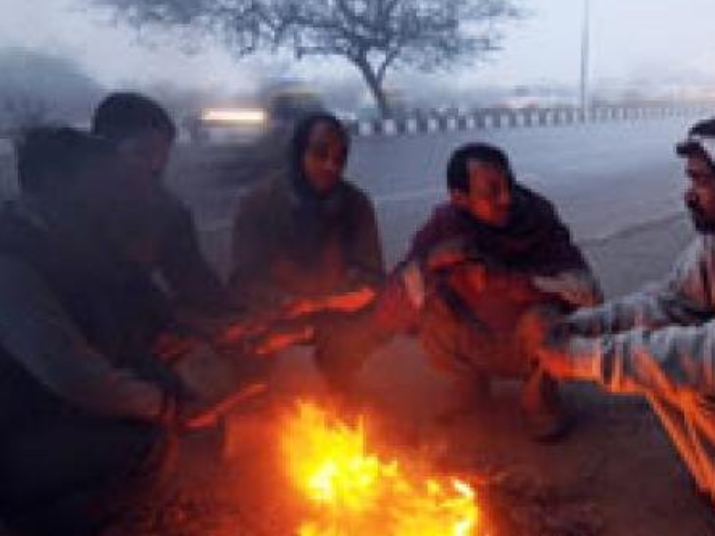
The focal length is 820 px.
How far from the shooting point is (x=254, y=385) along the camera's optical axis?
355cm

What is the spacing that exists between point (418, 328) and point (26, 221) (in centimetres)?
209

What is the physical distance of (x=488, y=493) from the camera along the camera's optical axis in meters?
3.37

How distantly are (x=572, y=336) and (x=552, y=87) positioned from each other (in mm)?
56462

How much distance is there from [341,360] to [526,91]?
165 feet

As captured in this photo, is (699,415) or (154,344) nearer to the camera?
(699,415)

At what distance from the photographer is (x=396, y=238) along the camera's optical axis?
31.1 feet

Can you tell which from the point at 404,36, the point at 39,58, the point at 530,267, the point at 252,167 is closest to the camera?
the point at 530,267

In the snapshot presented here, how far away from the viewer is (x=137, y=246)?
10.2 feet

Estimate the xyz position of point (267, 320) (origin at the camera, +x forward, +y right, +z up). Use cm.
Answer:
(417, -45, -27)

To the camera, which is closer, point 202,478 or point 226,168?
point 202,478

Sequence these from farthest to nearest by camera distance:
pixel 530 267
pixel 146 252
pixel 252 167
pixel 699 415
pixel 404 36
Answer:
pixel 404 36 → pixel 252 167 → pixel 530 267 → pixel 146 252 → pixel 699 415

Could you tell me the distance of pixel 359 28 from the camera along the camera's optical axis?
84.4 ft

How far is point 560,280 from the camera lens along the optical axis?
3.74 metres

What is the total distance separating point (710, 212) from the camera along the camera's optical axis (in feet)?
8.92

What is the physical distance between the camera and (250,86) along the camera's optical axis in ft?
66.3

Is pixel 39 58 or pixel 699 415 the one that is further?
pixel 39 58

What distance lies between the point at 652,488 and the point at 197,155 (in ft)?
40.6

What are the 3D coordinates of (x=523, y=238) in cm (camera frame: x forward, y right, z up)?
(379, 78, 14)

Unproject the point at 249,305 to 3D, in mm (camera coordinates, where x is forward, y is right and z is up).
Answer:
(4389, -572, -202)

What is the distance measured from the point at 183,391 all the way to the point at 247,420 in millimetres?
715

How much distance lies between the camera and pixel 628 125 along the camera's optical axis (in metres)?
33.4

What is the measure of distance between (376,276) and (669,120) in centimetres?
3678
